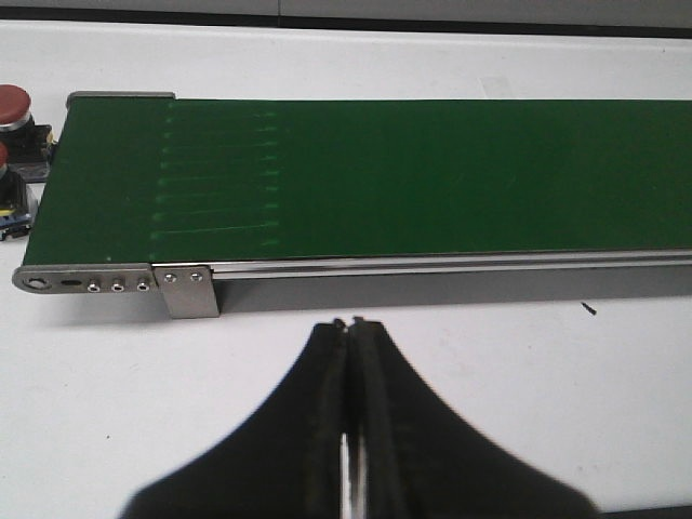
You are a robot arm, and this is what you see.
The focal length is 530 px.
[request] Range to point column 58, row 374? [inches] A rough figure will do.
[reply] 14 inches
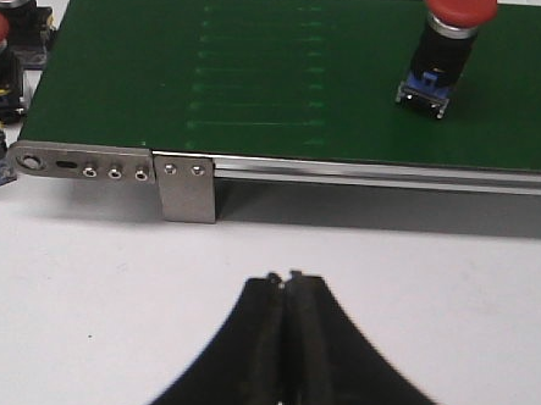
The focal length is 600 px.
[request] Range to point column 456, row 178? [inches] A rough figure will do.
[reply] 13 inches
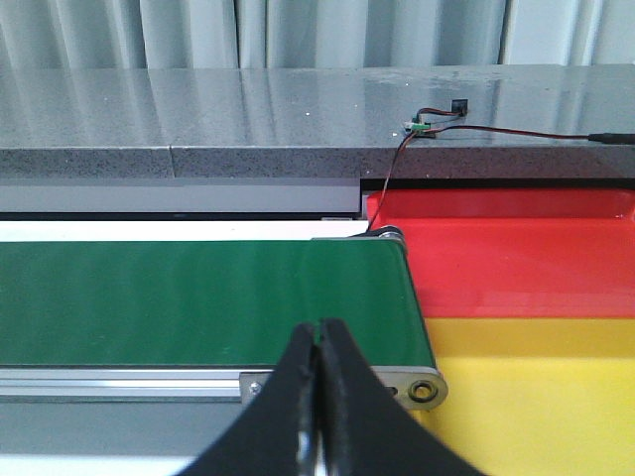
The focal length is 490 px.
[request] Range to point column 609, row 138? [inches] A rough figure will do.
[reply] 21 inches
